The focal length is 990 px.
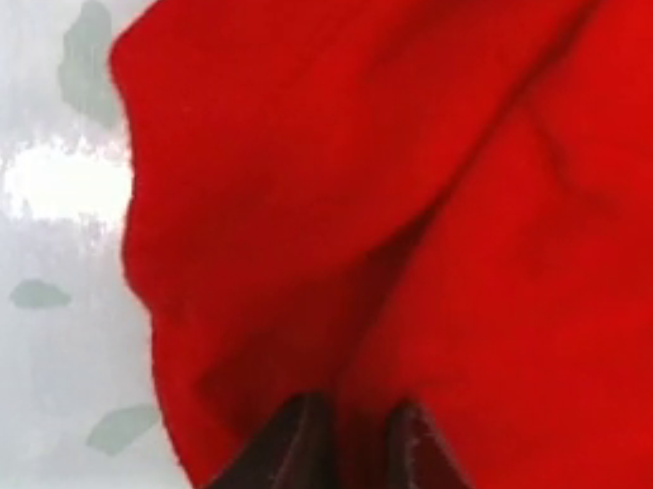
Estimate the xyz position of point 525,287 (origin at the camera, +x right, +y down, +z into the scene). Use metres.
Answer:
(0.029, 0.006, 0.144)

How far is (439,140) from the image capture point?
13.9cm

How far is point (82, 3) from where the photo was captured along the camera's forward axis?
0.443 ft

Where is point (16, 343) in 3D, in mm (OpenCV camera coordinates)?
(-46, 15, 153)

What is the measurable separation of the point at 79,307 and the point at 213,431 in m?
0.03

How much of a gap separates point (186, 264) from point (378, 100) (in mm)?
37

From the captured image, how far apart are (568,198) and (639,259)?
0.046ft

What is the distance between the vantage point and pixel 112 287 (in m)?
0.15

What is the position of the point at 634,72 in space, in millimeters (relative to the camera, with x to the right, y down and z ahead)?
(43, -24, 136)

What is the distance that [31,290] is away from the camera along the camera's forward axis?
5.90 inches

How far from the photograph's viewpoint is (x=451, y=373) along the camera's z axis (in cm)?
14.8

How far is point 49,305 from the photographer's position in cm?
15.1

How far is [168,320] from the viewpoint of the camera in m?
0.15

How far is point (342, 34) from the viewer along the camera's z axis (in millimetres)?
133

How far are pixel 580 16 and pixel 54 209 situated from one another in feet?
0.26

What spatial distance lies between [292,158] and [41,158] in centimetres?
3.6

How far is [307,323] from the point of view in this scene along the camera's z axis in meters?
0.15
